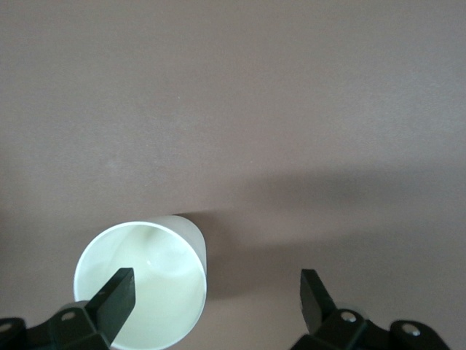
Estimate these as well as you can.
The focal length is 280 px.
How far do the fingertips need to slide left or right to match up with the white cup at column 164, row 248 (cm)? left by 5
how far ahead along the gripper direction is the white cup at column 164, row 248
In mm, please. 76
